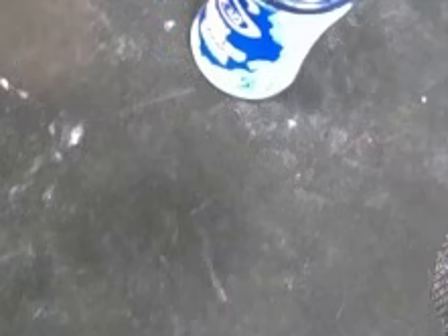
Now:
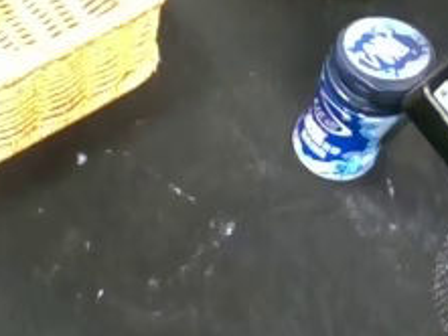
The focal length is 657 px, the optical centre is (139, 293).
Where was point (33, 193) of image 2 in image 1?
out of view
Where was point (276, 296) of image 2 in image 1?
[140, 221]
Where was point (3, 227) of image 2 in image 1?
out of view
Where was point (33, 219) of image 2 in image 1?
out of view
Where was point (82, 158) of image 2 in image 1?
out of view
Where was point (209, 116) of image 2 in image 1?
out of view
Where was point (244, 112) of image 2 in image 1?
out of view
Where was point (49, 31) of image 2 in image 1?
out of view
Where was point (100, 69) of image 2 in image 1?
out of view
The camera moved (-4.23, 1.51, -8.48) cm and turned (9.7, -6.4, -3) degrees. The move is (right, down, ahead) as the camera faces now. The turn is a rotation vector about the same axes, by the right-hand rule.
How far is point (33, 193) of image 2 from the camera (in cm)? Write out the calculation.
Match in image 1: out of view, so can't triangulate
Depth ≈ 35.9 cm
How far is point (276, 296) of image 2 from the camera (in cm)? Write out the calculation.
Match in image 1: (140, 221)
Lens distortion: small
Without the rotation = (140, 221) rotated by (-9.7, 6.4, 3) degrees = (215, 335)
Parallax in x = 215 - 276 = -61 px
Pixels from centre = 215 - 139 = 76 px
Depth = (focal length × move right - pixels from centre × move ahead) / parallax = (657 × (-4.23) - 76 × (-8.48)) / (-61) = (-2779.11 - (-644.48)) / (-61) = -2134.63 / (-61) = 35.0 cm
